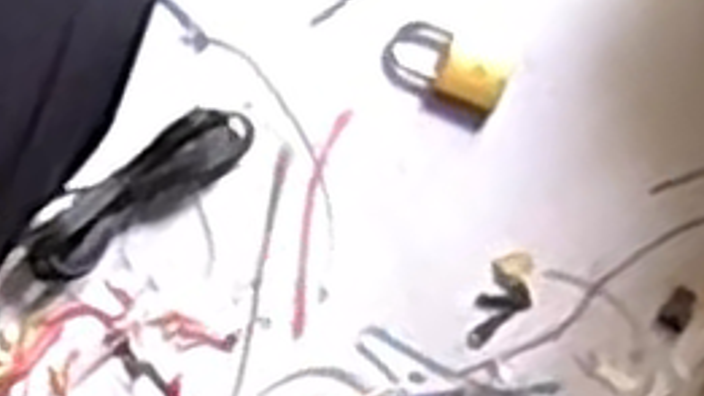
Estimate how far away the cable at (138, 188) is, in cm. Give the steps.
Opposite edges: (28, 275), (244, 116)
True size ≈ 12.6 cm
Size in pixels = √((244 − 28)² + (275 − 116)²) = 268 px
Focal length ≈ 1830 px
Distance from the camera = focal length × true size / size in pixels = 1830 × 12.6 / 268 = 86.0 cm
